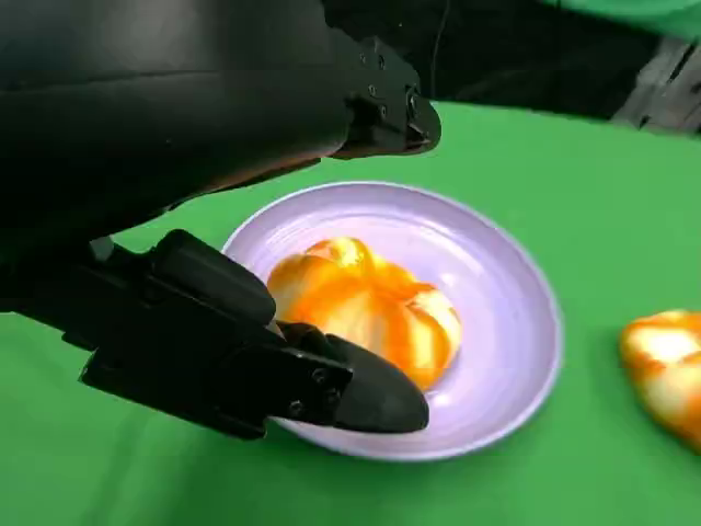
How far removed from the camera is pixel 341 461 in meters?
0.200

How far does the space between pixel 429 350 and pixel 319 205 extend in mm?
138

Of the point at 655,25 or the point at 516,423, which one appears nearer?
the point at 516,423

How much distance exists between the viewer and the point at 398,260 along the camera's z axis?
0.289 meters

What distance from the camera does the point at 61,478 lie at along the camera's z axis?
183mm

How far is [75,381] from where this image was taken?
0.213 metres

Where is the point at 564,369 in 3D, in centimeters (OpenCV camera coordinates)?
(12.4, 6.3, 25.5)

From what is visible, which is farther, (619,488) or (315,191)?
(315,191)

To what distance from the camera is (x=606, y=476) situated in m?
0.212

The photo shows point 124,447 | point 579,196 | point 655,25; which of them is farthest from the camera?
point 655,25

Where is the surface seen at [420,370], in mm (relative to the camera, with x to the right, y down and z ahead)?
(32, 53, 217)

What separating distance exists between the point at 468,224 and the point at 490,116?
226 millimetres

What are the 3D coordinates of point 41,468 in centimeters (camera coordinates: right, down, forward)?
(-13.6, 8.8, 18.4)

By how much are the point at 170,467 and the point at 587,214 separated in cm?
36.1

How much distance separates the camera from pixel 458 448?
0.612 feet

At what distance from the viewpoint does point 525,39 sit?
0.740 m

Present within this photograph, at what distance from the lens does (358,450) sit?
0.181 meters

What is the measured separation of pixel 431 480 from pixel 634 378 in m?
0.141

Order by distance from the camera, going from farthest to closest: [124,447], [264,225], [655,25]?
[655,25] > [264,225] > [124,447]

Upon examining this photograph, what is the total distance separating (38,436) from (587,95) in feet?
3.093

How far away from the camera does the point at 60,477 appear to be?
0.599ft

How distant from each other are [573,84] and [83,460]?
91.2 cm

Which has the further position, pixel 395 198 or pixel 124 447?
pixel 395 198
